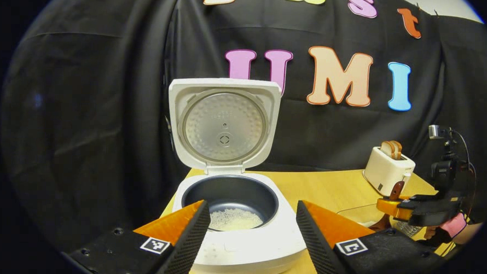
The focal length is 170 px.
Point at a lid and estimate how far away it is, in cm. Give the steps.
Location: (223, 109)
Endpoints: (171, 125), (275, 125)
Apparent size = 275 - 171 = 104 px
True size: about 23.1 cm
Depth = focal length * true size / apparent size = 170 * 23.1 / 104 = 37.8 cm
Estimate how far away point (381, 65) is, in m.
0.638
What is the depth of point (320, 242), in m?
0.074
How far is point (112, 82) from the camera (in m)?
0.414
